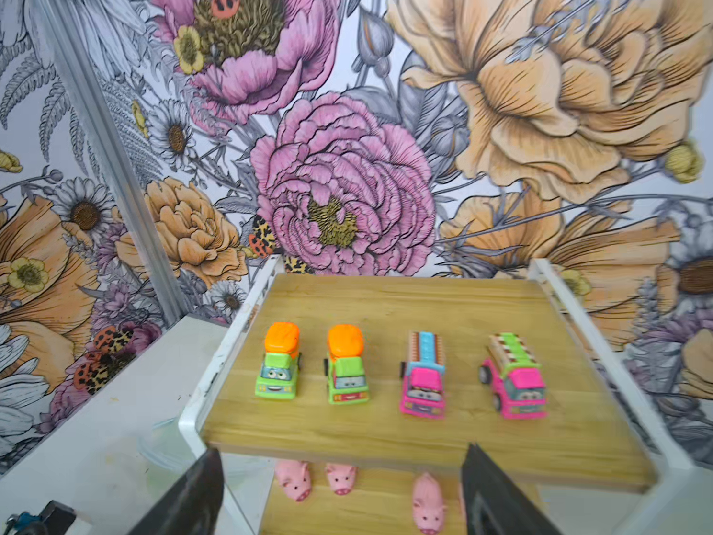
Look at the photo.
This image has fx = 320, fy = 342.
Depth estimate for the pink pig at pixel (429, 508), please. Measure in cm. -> That's 31.2cm.
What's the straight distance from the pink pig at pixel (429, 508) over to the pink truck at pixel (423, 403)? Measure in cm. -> About 16.2cm, straight-line.
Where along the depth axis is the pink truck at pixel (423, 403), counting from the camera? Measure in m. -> It's 0.220m away.
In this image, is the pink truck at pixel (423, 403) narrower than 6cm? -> Yes
